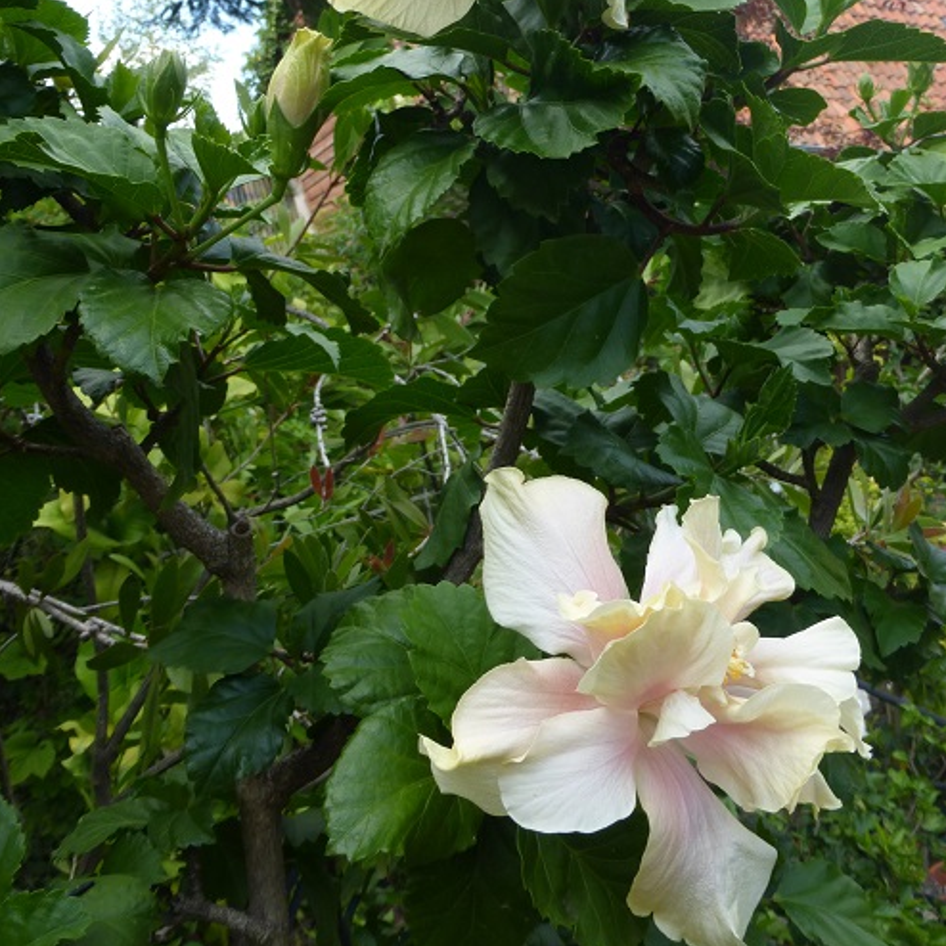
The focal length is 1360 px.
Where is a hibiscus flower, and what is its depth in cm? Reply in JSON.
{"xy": [648, 699], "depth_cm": 39.4}
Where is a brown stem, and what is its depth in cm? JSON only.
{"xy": [146, 481], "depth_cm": 54.2}
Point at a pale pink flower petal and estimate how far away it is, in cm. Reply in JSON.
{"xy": [696, 858], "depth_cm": 39.1}
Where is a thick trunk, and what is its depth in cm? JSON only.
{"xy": [267, 899], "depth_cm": 56.1}
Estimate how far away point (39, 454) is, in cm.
55.4
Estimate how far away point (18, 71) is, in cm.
51.8
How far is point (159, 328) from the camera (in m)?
0.441
